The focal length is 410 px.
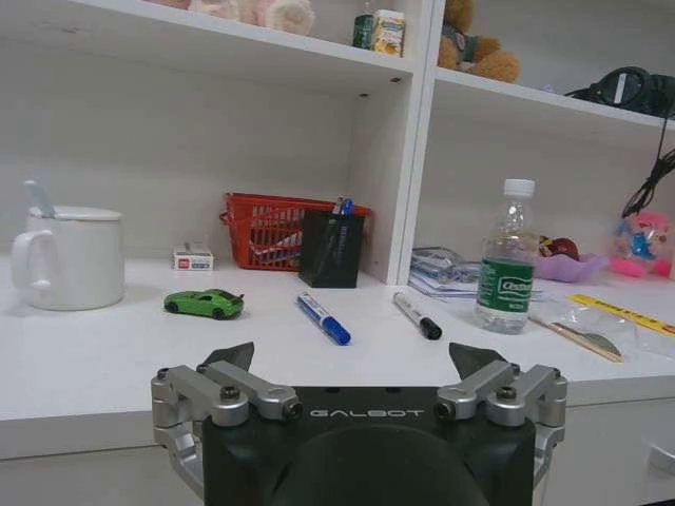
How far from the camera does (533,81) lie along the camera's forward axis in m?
0.962

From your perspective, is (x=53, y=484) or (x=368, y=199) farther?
(x=368, y=199)

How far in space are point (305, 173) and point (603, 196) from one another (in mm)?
814

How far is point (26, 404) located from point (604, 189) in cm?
126.0

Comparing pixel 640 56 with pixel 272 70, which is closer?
pixel 272 70

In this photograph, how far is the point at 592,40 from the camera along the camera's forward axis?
98.8 cm

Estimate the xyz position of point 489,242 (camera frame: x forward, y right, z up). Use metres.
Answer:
(0.481, 0.182, 0.015)

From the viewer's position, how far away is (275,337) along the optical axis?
0.393 metres

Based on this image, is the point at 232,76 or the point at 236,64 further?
the point at 232,76

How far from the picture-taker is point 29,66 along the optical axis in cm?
66.5

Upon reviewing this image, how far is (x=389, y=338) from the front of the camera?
42.2 cm

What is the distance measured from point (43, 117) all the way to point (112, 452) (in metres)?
0.657

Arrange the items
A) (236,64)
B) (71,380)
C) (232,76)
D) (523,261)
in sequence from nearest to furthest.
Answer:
(71,380) → (523,261) → (236,64) → (232,76)

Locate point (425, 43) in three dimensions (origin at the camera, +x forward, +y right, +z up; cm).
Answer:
(61.5, 13.8, 31.8)

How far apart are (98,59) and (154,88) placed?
94mm

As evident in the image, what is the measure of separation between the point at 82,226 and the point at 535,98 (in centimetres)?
69.4

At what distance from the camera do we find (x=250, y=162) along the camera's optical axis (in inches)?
31.46

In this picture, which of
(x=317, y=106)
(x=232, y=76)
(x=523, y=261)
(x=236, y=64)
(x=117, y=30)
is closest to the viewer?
(x=523, y=261)

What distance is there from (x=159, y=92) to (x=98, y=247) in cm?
43.1

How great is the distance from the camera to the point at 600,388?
38.1cm

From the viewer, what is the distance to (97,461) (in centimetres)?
25.0

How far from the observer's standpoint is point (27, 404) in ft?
0.803

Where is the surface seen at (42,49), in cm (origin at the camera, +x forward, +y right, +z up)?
(66.6, -47.3, 33.7)
